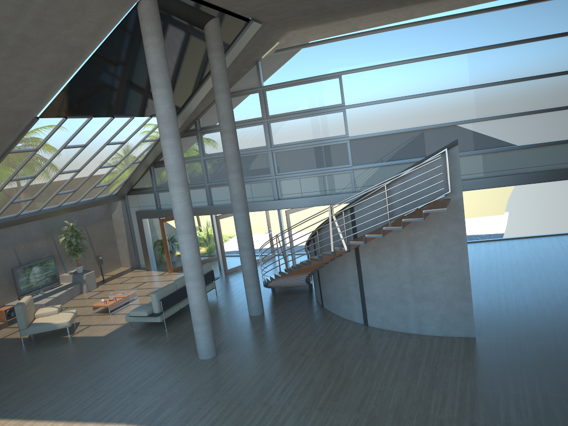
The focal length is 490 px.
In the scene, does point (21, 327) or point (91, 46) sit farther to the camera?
point (21, 327)

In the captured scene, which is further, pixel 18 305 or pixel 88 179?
pixel 88 179

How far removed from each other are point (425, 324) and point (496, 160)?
6.34 metres

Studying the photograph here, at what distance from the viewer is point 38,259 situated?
16188mm

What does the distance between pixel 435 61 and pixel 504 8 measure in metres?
2.10

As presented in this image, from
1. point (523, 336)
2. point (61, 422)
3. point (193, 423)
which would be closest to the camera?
point (193, 423)

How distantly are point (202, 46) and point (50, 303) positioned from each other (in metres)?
8.86

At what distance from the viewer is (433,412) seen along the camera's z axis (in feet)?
22.7

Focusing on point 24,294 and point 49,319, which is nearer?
point 49,319

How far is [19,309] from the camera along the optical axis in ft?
39.4

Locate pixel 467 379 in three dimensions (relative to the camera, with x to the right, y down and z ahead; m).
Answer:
(2.86, 2.59, 7.64)

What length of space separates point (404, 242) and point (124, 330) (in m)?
7.22

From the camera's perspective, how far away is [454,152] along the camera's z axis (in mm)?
8575

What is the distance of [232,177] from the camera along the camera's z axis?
11.4 meters

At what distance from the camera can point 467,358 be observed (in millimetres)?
8316

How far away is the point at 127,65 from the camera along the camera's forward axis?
10.5m

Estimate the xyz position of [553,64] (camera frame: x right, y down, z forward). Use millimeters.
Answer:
(7058, -3889, 12892)

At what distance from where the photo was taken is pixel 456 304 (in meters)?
9.05

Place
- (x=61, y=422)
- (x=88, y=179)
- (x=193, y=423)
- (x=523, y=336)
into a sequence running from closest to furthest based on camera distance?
1. (x=193, y=423)
2. (x=61, y=422)
3. (x=523, y=336)
4. (x=88, y=179)

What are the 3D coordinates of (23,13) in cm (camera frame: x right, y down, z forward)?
(-394, -303, 745)

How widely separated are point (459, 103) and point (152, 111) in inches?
331

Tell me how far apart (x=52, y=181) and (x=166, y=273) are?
5490 millimetres

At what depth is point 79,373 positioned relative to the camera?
32.7 feet
